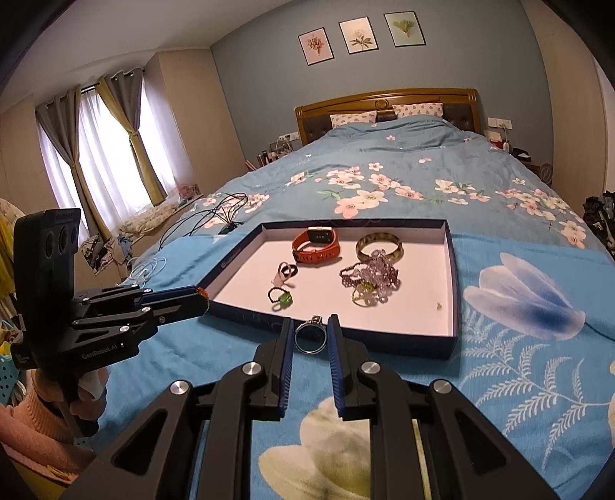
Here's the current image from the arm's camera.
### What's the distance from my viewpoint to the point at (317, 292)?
27.1 cm or so.

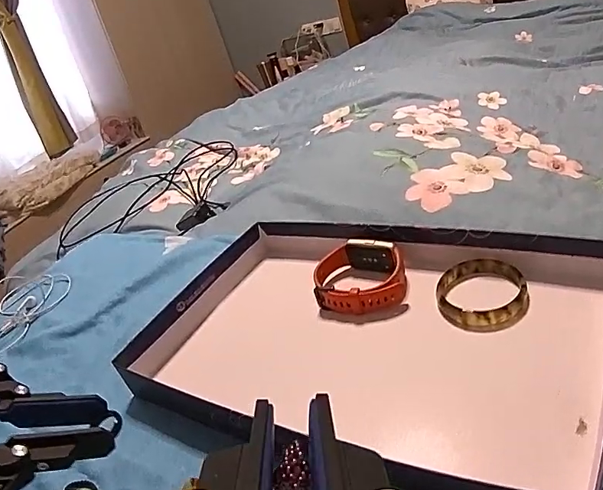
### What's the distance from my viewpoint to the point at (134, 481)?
24.0 cm or so.

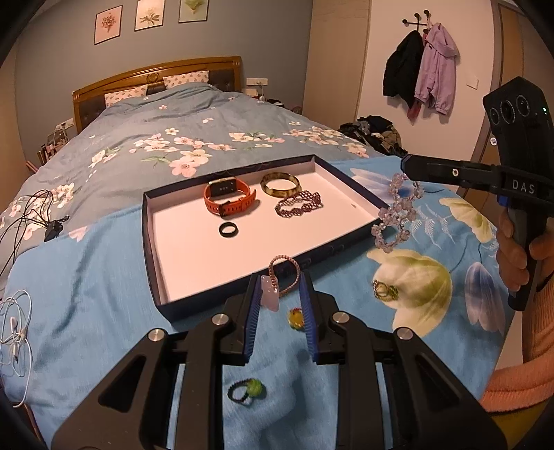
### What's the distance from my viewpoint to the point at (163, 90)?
147.1 cm or so.

